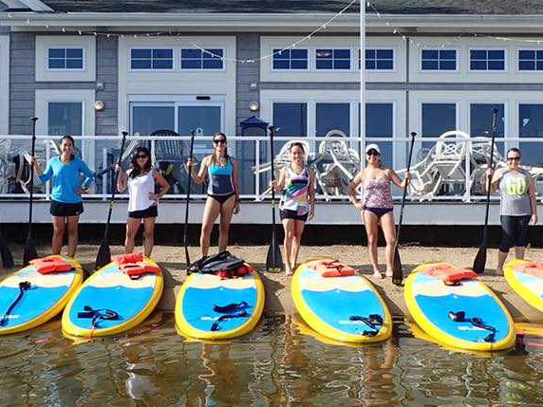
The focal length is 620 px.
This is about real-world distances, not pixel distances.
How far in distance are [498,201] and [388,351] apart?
4.96 meters

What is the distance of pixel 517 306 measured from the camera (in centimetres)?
666

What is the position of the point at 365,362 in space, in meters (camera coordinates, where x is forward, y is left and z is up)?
(4.95, -0.73, -1.25)

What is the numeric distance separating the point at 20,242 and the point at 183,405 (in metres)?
6.13

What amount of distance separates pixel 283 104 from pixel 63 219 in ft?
19.8

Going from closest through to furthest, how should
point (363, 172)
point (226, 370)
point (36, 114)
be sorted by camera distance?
point (226, 370) → point (363, 172) → point (36, 114)

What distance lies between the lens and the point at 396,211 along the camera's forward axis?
9.17m

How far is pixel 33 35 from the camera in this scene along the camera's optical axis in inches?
472

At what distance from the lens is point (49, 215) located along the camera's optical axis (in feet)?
29.6

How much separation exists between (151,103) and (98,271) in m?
5.99

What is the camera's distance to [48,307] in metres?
5.98

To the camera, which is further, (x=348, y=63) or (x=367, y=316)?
(x=348, y=63)

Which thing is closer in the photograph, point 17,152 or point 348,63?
point 17,152

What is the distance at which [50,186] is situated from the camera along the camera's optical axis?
29.9 feet

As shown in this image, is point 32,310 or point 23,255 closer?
point 32,310

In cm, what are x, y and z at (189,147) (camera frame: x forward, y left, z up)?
(967, 129, 88)

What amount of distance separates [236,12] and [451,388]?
30.1 feet

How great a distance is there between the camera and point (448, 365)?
4.93 metres

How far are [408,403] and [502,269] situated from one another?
388cm

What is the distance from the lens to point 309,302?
6.21 metres

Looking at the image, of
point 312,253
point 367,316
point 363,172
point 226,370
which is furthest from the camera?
point 312,253

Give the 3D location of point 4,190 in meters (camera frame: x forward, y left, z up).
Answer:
(9.03, 3.99, 0.20)

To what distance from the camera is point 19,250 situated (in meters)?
8.61
